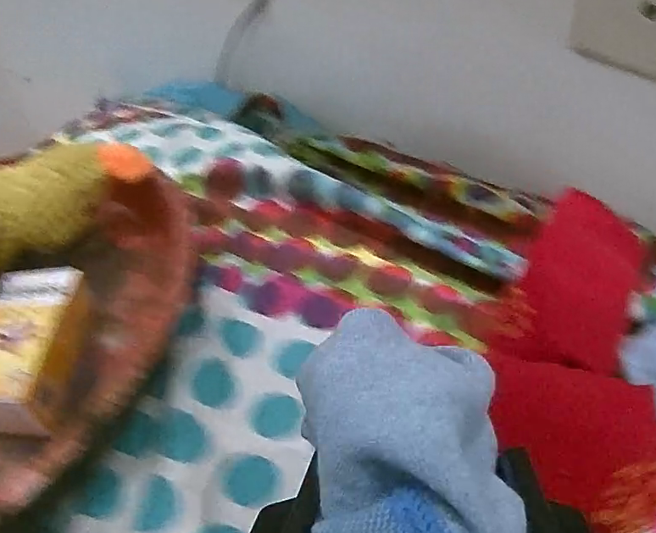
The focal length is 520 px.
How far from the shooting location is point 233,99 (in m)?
0.426

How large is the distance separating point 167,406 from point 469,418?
0.171 metres

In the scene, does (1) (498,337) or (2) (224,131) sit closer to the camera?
(1) (498,337)

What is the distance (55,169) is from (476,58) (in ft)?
0.915

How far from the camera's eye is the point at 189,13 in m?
0.444

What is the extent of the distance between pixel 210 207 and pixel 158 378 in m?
0.140

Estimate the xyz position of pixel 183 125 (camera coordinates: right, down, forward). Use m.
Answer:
(-0.117, -0.113, 0.396)

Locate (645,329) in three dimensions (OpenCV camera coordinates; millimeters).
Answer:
(161, 29, 229)

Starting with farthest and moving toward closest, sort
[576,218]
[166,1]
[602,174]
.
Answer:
[166,1] → [602,174] → [576,218]

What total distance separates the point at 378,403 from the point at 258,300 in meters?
0.202

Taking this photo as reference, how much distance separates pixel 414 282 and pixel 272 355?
91mm

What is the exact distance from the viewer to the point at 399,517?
70 mm

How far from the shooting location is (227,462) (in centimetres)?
20.3

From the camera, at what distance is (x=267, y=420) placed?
0.220 m

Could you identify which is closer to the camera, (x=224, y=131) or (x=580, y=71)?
(x=580, y=71)

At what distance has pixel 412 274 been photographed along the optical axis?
0.292 m

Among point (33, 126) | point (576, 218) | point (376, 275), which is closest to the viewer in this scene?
point (576, 218)

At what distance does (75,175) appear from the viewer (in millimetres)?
278

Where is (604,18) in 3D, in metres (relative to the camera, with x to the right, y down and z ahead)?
(0.162, -0.161, 0.265)

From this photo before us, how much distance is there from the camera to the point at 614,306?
20.8 cm

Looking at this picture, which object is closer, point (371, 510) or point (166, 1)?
point (371, 510)

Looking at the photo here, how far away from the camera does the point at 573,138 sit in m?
0.322
